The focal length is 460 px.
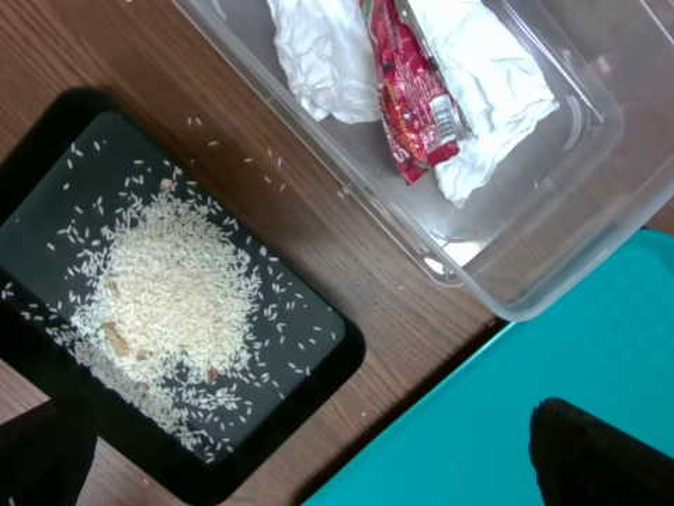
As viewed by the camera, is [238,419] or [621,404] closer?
[238,419]

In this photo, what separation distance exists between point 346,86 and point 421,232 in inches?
4.53

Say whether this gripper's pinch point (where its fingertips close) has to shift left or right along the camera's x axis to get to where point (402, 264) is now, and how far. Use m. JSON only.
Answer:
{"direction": "right", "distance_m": 0.057}

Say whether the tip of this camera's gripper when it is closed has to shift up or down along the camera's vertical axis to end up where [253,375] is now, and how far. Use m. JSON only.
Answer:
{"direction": "down", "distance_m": 0.064}

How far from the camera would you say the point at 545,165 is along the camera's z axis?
1.181 feet

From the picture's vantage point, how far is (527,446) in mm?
399

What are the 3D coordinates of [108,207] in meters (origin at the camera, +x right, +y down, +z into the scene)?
(-0.170, -0.034, 0.331)

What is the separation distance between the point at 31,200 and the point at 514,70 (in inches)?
14.24

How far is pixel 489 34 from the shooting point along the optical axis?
317 mm

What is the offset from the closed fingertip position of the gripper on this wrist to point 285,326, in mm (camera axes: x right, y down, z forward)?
(-35, 24, 263)

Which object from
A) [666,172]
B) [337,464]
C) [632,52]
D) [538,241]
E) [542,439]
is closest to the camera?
[542,439]

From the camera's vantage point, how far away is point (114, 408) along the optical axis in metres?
0.351

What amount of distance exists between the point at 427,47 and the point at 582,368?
0.290m

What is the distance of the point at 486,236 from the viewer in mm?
364

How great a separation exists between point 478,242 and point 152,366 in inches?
10.80

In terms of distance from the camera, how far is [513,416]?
0.393m

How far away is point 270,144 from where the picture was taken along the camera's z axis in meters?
0.340

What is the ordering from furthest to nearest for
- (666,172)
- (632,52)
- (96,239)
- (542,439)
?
1. (96,239)
2. (632,52)
3. (666,172)
4. (542,439)

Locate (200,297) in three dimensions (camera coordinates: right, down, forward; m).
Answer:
(-0.106, 0.034, 0.347)

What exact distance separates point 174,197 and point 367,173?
145mm

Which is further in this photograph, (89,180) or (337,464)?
(337,464)

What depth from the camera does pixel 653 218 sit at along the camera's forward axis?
0.381 m

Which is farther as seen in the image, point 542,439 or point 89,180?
point 89,180

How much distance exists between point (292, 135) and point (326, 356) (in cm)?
17.4

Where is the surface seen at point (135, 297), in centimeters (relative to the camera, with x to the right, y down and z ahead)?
(-15.5, 3.4, 34.3)

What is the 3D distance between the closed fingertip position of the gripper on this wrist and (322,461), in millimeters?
322

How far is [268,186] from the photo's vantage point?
345 mm
